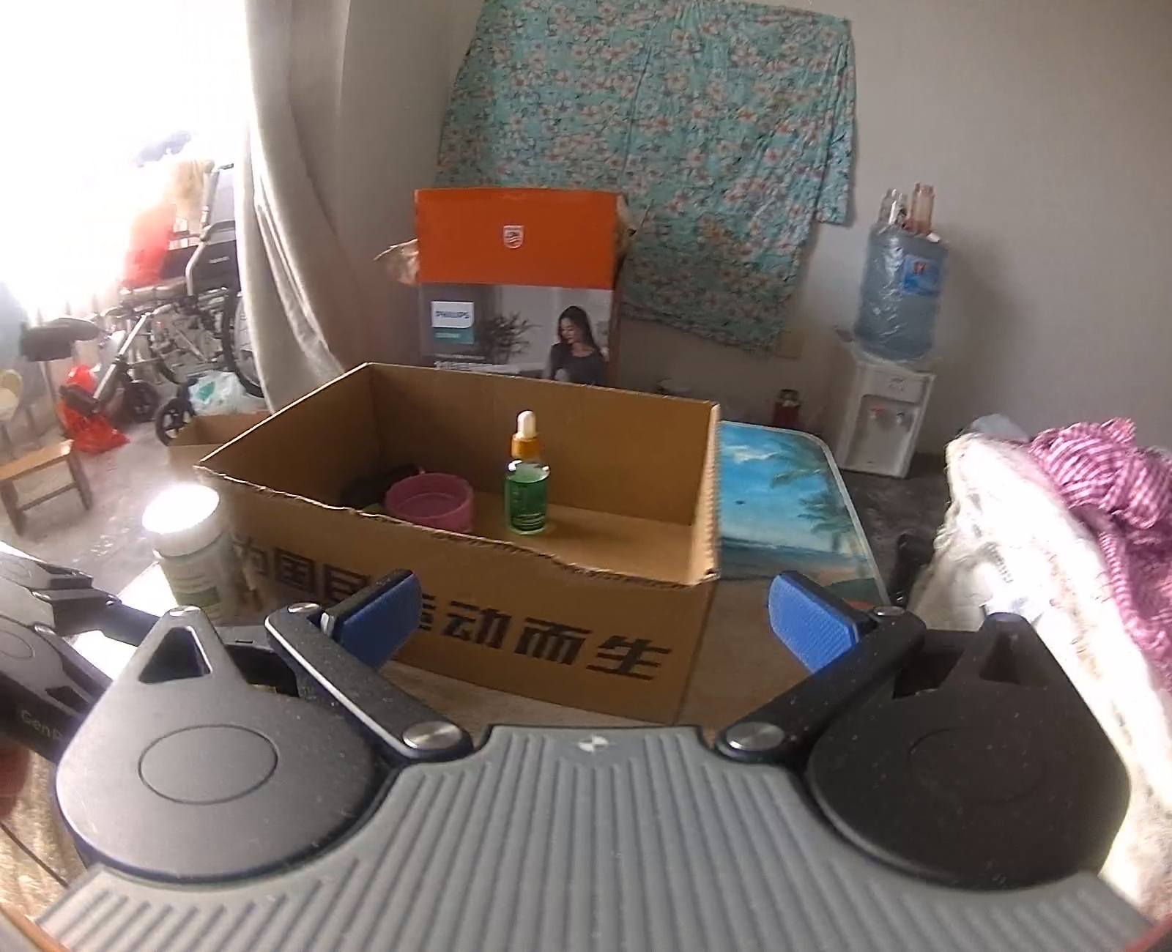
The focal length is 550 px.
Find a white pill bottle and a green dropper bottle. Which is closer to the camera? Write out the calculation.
White pill bottle: at (193, 550), depth ≈ 24.6 cm
Green dropper bottle: at (526, 491), depth ≈ 42.8 cm
Comparison: 24.6 < 42.8
Closer to the camera: white pill bottle
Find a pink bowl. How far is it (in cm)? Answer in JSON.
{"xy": [431, 502], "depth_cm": 45.8}
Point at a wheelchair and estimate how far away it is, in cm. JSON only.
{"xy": [169, 315], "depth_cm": 141.2}
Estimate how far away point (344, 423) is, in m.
0.445
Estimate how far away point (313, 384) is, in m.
1.476
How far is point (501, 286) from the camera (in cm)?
116.1
